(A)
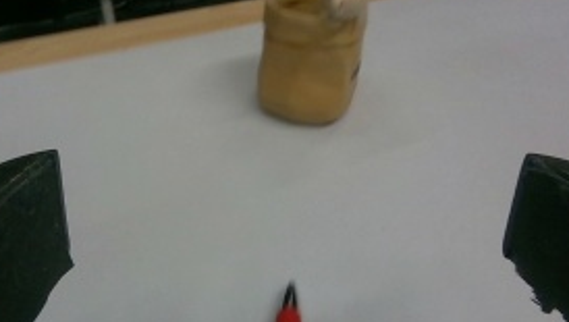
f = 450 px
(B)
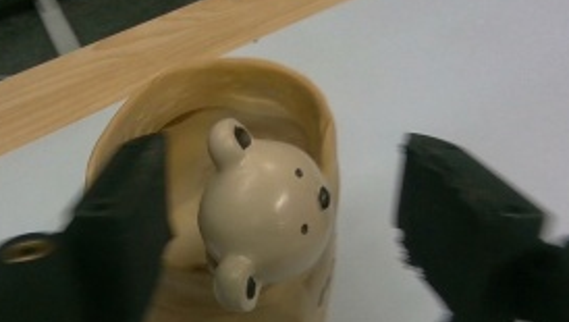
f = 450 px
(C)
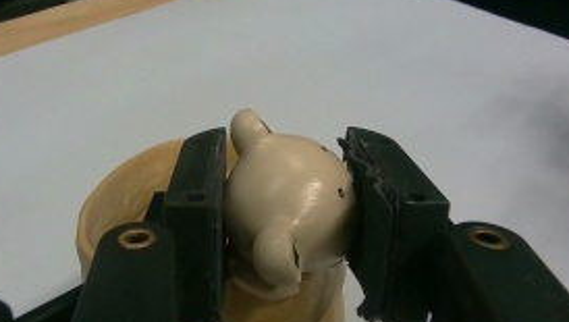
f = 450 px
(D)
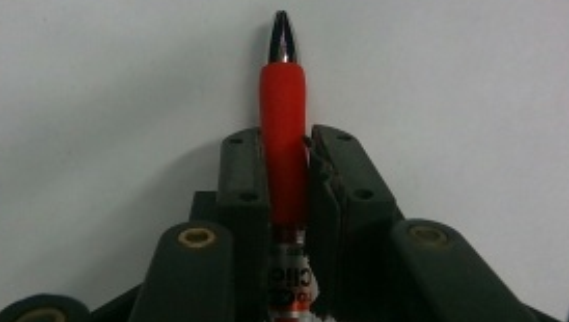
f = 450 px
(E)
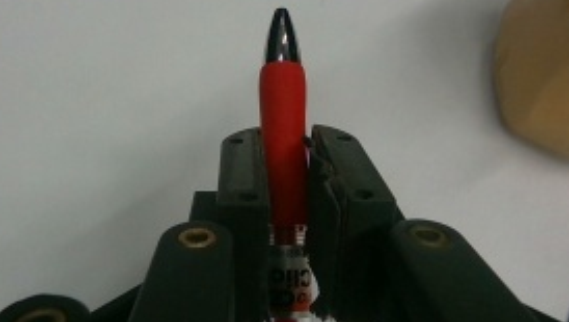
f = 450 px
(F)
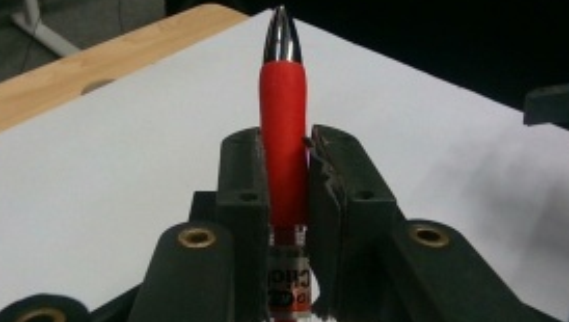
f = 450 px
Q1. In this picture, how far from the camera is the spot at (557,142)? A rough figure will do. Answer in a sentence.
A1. The estimated depth of the spot at (557,142) from the camera is 44 centimetres.

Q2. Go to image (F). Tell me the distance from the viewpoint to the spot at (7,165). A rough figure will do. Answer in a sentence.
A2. The depth of the spot at (7,165) is 31 centimetres.

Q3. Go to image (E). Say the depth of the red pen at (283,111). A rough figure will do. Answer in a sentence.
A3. The distance between the lens and the red pen at (283,111) is 10 centimetres.

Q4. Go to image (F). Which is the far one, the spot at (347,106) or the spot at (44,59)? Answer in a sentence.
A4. Ranking the spot at (347,106) and the spot at (44,59) by depth, the farther comes out as the spot at (44,59).

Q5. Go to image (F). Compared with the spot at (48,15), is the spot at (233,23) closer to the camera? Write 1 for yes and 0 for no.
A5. 1

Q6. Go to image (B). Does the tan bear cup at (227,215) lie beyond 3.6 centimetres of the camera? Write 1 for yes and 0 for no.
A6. 1

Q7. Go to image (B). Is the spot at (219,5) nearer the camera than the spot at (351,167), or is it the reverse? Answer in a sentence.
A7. Of the two, the spot at (219,5) and the spot at (351,167), the one nearest the camera is the spot at (351,167).

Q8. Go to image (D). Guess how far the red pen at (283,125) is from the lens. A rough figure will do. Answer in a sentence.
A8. Measured from the camera, the red pen at (283,125) is 10 centimetres away.

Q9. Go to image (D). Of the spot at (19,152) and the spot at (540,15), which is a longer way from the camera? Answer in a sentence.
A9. Of the spot at (19,152) and the spot at (540,15), the one with the larger depth is the spot at (540,15).

